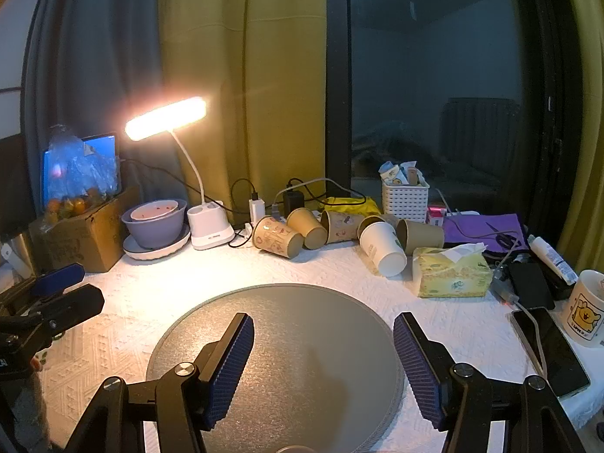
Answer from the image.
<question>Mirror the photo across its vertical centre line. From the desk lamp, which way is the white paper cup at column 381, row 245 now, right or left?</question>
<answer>Left.</answer>
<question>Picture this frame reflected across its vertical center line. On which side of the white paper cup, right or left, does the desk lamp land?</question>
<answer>Right.</answer>
